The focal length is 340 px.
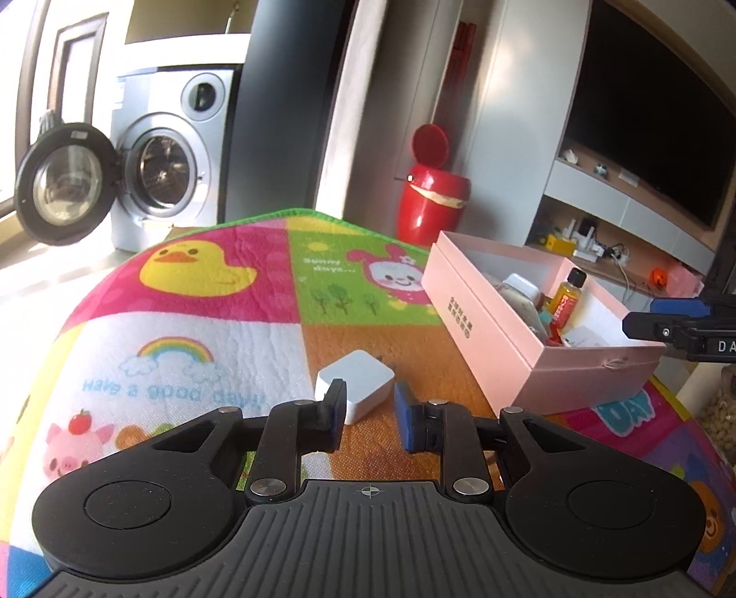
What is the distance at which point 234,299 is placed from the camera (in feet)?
0.944

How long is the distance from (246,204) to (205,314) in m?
1.078

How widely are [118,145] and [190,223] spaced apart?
514 mm

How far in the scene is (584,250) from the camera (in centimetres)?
190.3

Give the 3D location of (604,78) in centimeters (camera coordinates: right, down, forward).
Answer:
(125.6, -119.3, 119.7)

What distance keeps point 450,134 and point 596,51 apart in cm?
101.3

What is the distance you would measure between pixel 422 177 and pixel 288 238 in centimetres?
90.5

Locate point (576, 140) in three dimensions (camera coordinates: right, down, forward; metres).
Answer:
(1.098, -0.861, 1.423)

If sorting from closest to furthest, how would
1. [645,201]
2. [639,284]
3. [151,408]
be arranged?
[151,408] → [645,201] → [639,284]

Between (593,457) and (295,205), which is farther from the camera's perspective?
(295,205)

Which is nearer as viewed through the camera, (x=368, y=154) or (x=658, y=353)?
(x=658, y=353)

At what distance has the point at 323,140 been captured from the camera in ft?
3.564

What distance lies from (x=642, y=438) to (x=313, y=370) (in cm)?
30.7

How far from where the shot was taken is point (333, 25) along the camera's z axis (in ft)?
2.843

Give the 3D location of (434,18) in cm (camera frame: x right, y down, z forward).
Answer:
(26.5, -114.6, 101.0)

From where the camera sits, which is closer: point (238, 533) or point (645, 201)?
point (238, 533)

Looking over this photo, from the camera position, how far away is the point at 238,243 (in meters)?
0.382

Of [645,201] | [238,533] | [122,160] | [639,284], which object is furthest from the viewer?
[639,284]

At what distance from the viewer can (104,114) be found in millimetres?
984

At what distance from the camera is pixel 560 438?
0.074 meters

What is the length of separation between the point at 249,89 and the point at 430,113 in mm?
756

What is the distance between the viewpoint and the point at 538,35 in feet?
3.665

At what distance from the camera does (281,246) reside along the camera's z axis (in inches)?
15.72
